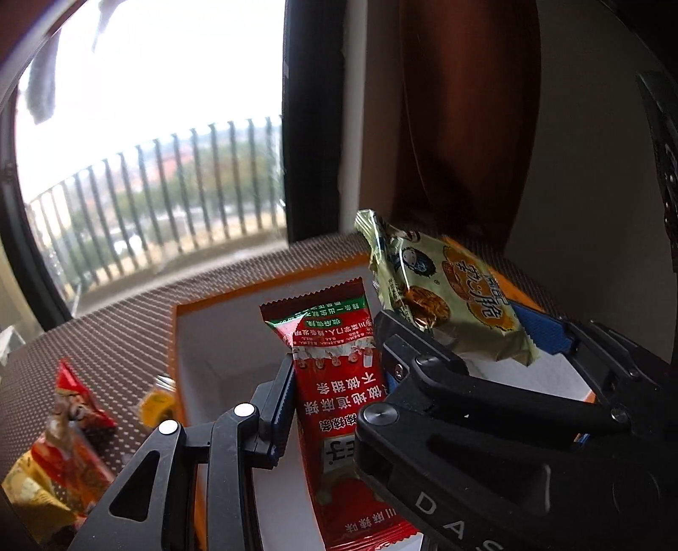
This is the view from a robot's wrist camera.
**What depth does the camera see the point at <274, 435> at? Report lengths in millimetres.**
69 mm

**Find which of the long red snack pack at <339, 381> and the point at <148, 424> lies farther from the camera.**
the point at <148, 424>

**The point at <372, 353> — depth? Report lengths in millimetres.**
104 mm

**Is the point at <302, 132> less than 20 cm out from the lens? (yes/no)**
no

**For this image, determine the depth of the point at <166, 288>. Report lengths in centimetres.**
36.6 cm

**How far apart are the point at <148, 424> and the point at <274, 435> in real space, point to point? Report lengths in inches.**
8.7 in

